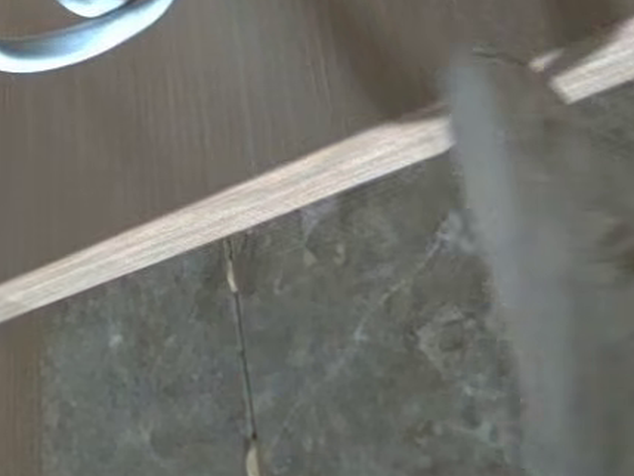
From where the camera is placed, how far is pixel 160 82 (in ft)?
0.664

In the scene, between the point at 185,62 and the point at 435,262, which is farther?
the point at 435,262

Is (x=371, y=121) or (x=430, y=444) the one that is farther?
(x=430, y=444)

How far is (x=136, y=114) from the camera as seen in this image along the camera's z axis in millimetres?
205

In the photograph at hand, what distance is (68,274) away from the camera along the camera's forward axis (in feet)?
0.719

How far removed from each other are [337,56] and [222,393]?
18.3 centimetres

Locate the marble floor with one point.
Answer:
(503, 362)

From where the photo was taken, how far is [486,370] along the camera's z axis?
0.281 metres

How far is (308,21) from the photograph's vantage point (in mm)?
181

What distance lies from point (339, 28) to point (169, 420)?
0.207 metres

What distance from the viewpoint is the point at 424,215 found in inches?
11.83

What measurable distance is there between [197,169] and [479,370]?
0.402 feet

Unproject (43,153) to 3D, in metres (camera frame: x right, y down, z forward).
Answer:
(-0.066, -0.020, 0.223)

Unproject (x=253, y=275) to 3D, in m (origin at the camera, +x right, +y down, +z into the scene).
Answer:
(-0.023, 0.013, 0.336)

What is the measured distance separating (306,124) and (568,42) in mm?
49

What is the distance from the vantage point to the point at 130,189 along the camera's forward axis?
204 mm

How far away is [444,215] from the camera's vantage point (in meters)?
0.296
